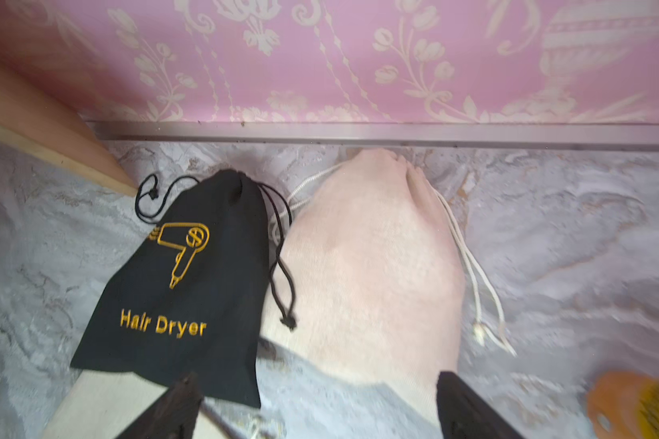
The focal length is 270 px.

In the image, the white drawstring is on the right.
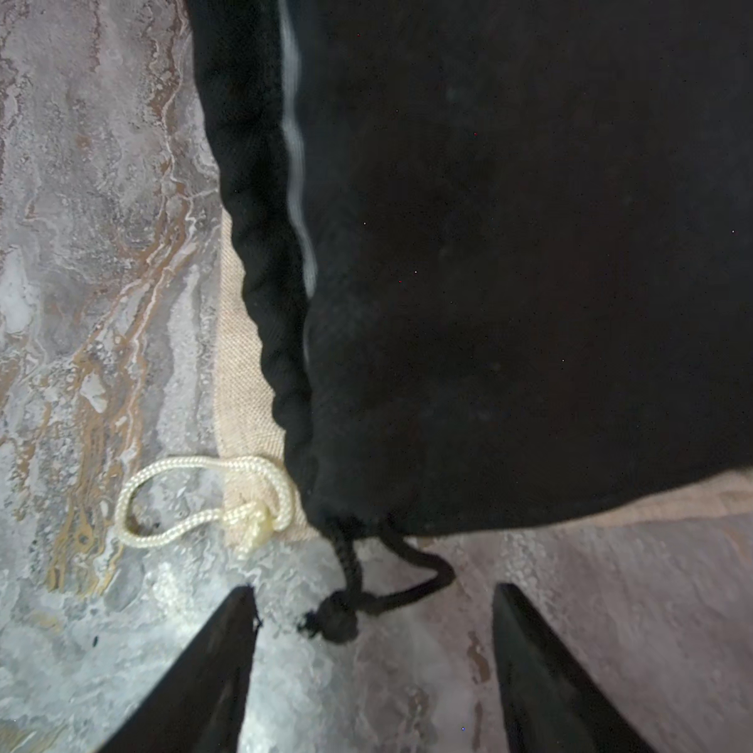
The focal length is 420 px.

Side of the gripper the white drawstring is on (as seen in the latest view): left
